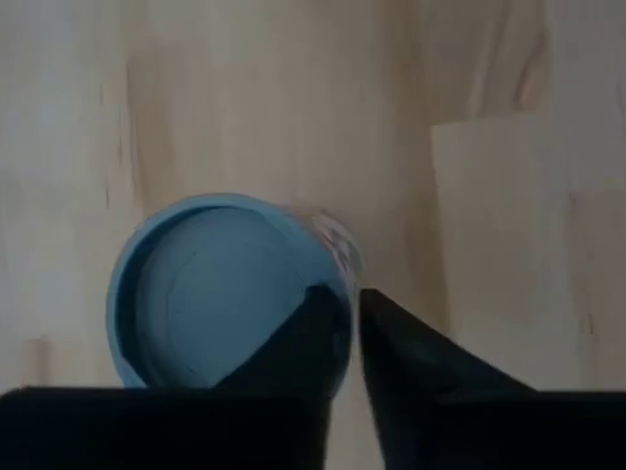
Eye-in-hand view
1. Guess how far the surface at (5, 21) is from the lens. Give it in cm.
21.8 centimetres
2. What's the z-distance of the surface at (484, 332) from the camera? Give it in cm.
17.0 centimetres
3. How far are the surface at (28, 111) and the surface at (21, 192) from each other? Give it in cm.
4.2 centimetres
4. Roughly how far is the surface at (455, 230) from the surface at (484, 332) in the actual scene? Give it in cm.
4.3 centimetres
